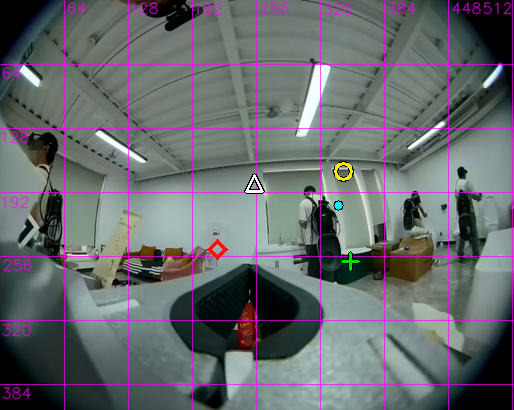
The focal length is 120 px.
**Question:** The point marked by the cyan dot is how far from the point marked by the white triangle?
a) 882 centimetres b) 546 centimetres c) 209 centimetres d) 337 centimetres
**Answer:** c

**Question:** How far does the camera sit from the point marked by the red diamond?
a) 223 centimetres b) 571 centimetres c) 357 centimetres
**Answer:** a

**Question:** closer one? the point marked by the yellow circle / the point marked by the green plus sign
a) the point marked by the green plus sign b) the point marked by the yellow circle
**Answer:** a

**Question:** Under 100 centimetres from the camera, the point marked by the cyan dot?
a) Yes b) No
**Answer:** b

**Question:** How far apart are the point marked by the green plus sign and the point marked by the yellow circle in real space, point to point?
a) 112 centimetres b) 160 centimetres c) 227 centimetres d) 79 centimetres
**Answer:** c

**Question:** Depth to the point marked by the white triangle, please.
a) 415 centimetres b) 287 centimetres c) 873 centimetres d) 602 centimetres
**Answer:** b

